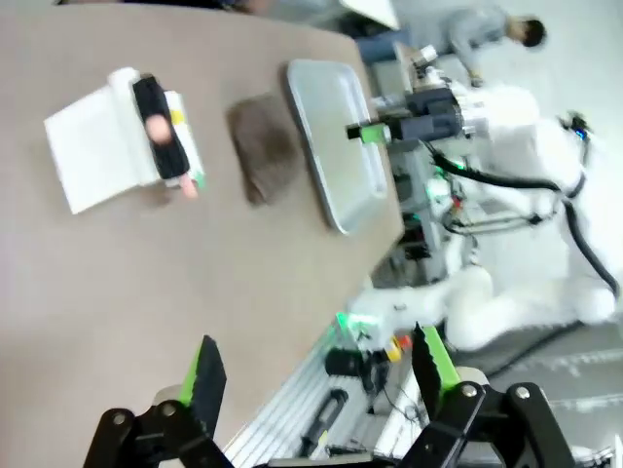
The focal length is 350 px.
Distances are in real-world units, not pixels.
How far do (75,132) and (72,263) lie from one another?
0.13 metres

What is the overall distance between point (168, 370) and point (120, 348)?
7.0cm

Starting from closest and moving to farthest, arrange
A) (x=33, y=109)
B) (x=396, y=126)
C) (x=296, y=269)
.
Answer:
(x=33, y=109) → (x=396, y=126) → (x=296, y=269)

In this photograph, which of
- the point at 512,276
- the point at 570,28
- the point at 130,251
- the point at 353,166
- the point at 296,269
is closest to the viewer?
the point at 130,251

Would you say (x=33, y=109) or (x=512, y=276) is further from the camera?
(x=512, y=276)

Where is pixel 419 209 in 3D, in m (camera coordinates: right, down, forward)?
(0.624, -0.269, 2.101)

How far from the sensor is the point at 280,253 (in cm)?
56.7

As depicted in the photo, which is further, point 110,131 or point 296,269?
point 296,269

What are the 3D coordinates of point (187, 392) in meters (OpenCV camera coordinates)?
(-0.044, 0.047, 0.106)

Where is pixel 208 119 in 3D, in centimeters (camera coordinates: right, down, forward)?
(-15.3, -18.6, 45.3)

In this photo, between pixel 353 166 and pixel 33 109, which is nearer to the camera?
pixel 33 109

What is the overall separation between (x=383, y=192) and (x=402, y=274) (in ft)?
5.92

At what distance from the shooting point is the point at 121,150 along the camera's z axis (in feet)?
0.92

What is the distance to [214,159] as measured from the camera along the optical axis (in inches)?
18.09

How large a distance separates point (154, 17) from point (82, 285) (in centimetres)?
35.8

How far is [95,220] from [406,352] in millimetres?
1128

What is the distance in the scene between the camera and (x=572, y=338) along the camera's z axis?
324.8cm

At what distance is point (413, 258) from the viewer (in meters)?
2.24

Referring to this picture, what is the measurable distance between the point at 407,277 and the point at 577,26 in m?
3.17

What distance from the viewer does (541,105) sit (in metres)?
2.92

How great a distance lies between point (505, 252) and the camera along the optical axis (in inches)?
144.19

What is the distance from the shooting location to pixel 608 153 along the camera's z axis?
2600 mm

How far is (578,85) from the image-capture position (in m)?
2.57
